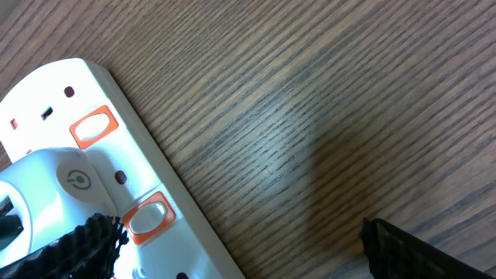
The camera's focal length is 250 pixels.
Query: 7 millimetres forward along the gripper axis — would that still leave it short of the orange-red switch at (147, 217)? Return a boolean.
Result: true
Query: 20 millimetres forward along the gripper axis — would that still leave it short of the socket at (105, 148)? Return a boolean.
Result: true
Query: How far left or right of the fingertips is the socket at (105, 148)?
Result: left: 69 millimetres
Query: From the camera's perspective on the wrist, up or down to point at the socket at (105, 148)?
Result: up
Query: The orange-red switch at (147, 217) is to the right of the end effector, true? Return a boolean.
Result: false
